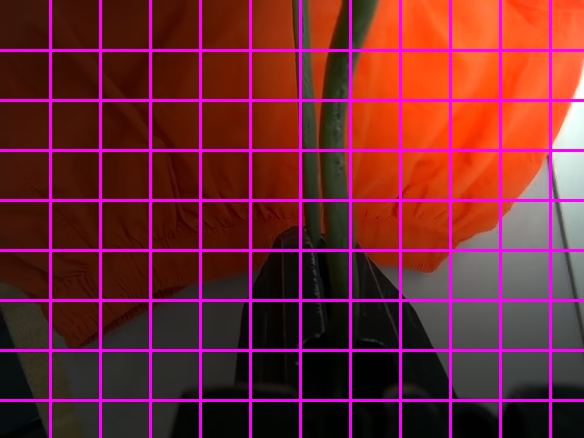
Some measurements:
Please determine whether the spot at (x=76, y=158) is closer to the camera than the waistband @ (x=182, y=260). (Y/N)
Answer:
Y
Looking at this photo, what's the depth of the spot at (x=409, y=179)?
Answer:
0.172 m
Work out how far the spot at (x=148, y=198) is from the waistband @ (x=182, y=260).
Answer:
0.031 m
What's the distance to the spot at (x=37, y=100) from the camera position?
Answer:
0.146 m
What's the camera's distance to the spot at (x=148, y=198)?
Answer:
0.147 m
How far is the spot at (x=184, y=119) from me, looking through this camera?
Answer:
0.157 m
